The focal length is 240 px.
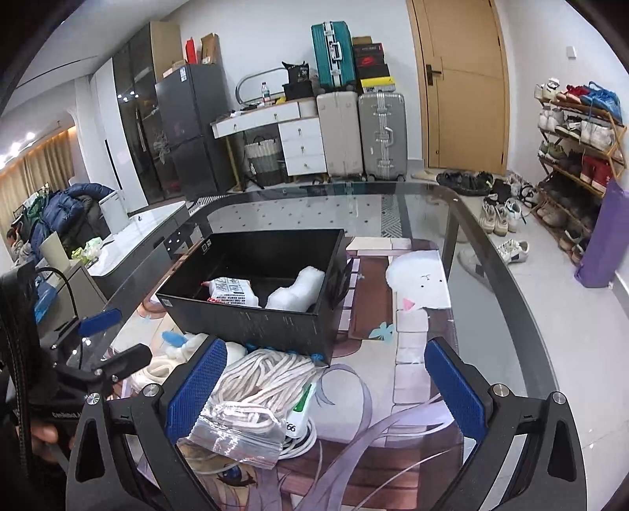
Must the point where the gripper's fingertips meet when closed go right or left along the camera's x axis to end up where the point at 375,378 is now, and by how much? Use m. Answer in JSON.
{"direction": "right", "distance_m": 0.042}

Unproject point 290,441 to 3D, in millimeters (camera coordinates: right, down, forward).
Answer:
(-27, 126, 148)

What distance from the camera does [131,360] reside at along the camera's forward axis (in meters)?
0.125

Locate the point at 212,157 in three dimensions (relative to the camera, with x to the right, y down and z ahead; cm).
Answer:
(-108.4, -109.6, 191.0)

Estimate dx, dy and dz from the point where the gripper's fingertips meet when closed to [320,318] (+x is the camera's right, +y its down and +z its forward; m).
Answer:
(-0.006, -0.003, 0.046)

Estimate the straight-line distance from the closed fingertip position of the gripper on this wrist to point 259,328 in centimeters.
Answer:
8.6

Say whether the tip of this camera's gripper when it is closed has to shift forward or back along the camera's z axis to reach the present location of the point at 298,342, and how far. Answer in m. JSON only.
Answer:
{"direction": "forward", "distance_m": 0.062}

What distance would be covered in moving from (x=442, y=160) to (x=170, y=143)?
2743 mm

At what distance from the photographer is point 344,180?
1.903m

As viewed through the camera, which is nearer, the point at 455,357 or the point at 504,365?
the point at 455,357

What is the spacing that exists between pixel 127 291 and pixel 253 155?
196.5cm

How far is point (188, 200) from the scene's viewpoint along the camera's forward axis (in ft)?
7.411

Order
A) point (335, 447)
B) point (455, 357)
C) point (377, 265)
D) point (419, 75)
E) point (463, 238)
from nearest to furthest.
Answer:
point (455, 357)
point (335, 447)
point (377, 265)
point (463, 238)
point (419, 75)

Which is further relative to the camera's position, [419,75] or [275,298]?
[419,75]

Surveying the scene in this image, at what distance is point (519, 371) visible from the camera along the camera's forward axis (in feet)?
0.619

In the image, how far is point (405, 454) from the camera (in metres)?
0.139

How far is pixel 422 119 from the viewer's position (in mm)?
1771

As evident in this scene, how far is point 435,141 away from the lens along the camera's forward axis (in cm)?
188.2

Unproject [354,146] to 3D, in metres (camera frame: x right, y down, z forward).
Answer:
(0.213, -0.986, 1.689)

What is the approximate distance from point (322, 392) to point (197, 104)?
2.419 meters

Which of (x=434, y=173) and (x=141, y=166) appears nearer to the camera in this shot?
(x=434, y=173)

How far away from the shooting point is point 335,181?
192.0 cm

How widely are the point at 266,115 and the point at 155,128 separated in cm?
143.5

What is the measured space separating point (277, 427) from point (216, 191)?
8.040 ft

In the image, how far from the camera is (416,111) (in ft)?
5.698

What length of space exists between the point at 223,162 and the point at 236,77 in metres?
0.944

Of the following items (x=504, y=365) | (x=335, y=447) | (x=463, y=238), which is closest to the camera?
(x=335, y=447)
